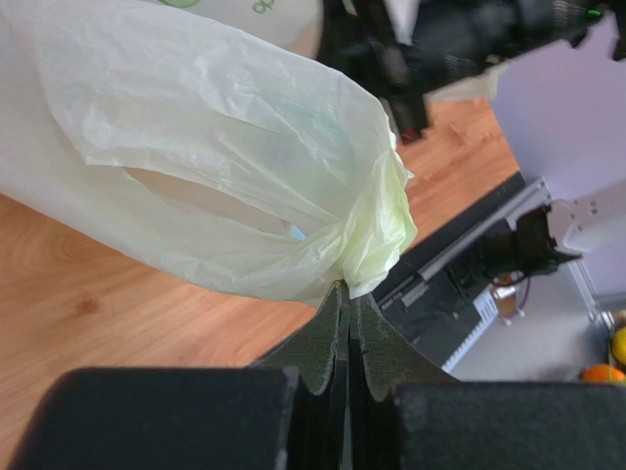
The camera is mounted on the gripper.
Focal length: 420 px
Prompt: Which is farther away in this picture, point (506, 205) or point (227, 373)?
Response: Point (506, 205)

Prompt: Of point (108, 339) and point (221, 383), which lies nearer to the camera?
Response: Point (221, 383)

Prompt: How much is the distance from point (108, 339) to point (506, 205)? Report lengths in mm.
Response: About 663 millimeters

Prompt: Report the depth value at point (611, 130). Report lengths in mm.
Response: About 712 millimeters

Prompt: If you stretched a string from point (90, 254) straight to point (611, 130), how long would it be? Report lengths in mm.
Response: About 825 millimeters

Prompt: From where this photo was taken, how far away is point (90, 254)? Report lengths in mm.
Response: About 364 millimeters

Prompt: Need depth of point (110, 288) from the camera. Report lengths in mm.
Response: About 366 millimeters

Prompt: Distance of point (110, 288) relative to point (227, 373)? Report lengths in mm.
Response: About 370 millimeters

